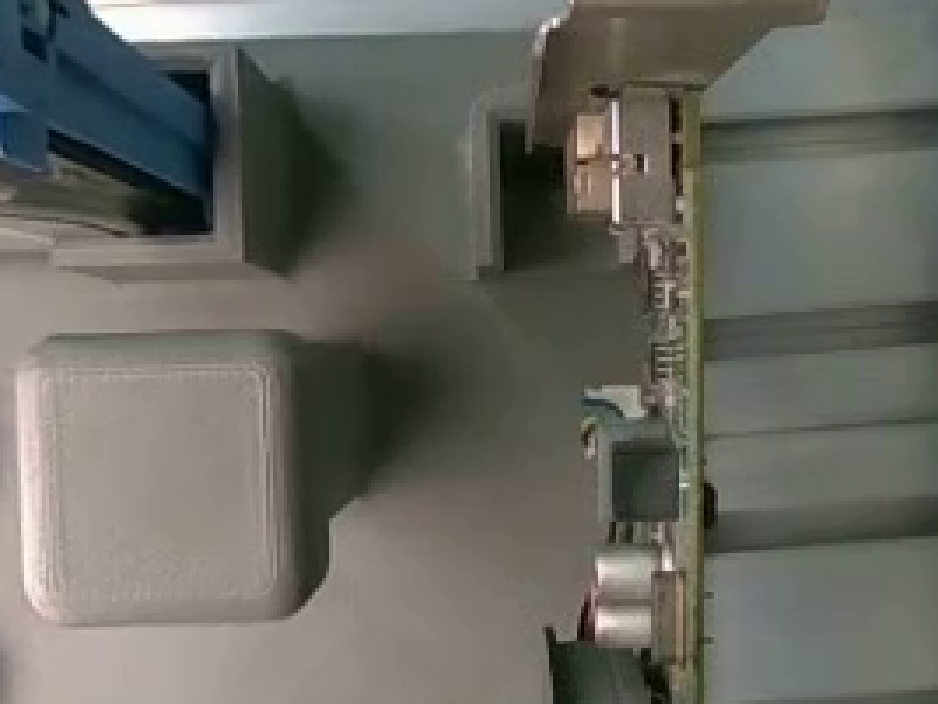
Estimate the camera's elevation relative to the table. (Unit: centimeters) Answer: 27.9 centimeters.
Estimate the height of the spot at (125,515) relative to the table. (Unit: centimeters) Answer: 14.3 centimeters.
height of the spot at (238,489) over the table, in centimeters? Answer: 14.3 centimeters.
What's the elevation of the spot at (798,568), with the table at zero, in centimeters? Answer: 0.0 centimeters.
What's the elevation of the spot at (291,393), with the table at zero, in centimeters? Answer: 14.2 centimeters.
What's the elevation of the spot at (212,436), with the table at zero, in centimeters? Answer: 14.3 centimeters.
